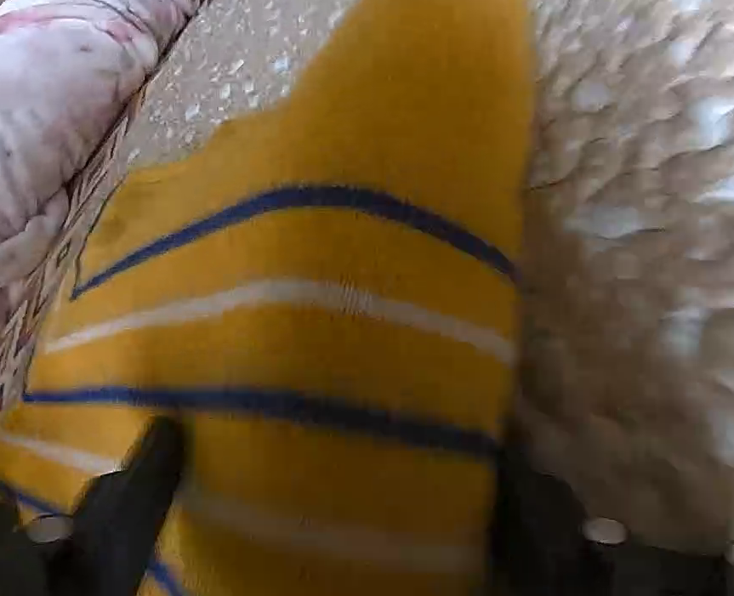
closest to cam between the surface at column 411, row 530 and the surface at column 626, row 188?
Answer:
The surface at column 411, row 530, it seems.
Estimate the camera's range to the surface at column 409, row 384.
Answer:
Close to 9.5 cm.
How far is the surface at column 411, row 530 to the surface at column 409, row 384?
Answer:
My estimate is 2.7 cm.
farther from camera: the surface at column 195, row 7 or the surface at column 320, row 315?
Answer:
Probably the surface at column 195, row 7.
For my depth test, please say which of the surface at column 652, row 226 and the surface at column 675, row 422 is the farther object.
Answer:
The surface at column 652, row 226 is farther.
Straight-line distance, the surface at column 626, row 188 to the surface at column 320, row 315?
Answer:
Looks like 8.8 cm.
